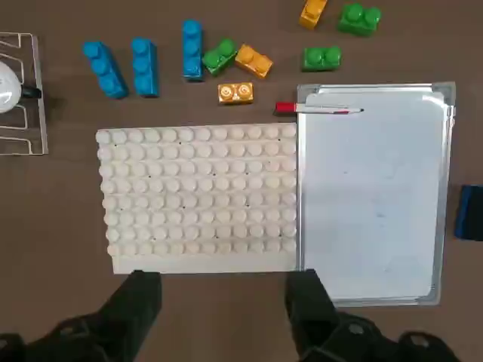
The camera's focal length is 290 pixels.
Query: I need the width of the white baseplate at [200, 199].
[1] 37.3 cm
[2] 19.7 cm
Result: 1
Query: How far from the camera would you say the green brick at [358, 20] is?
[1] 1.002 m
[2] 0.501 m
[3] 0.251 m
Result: 2
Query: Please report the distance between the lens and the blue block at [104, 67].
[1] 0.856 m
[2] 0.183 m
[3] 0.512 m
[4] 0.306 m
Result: 3
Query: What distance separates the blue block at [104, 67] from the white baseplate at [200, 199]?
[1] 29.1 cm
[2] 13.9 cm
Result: 1
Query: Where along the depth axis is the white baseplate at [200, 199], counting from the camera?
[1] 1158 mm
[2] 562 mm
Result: 2
